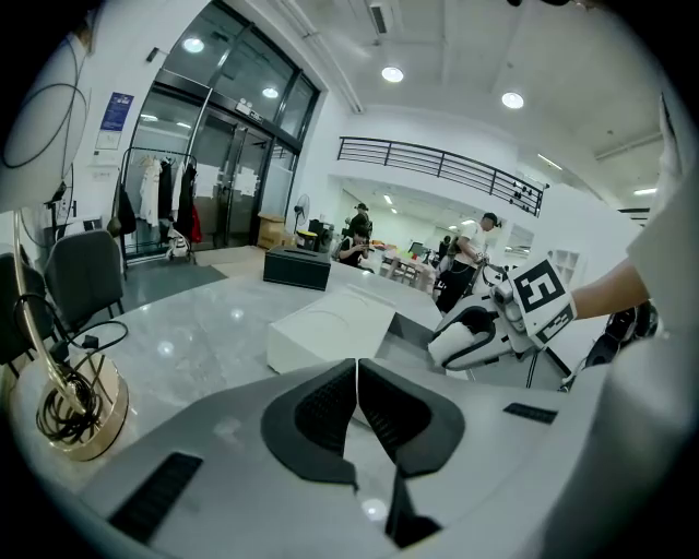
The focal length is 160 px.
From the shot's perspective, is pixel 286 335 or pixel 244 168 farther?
pixel 244 168

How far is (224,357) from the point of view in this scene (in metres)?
0.208

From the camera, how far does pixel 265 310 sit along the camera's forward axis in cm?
35.2

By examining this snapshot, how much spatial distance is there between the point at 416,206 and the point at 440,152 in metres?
2.200

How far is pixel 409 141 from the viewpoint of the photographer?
372.5 cm

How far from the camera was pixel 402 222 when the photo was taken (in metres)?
6.387

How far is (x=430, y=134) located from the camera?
137.56 inches

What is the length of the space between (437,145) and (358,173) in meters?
2.367

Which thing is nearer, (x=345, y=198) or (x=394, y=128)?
(x=394, y=128)

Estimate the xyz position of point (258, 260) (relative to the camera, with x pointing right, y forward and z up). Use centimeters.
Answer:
(-167.7, 268.9, 34.8)

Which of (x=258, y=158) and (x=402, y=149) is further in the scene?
(x=402, y=149)

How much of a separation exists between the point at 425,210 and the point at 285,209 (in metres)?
4.747

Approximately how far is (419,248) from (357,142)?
3.742 meters

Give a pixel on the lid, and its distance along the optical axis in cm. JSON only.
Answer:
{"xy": [327, 324], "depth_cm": 24.8}

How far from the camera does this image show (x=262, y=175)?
2.895 meters

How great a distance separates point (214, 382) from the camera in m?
0.165

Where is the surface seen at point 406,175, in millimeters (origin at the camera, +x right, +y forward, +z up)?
(1443, 3898, 2820)

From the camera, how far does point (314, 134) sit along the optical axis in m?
3.268
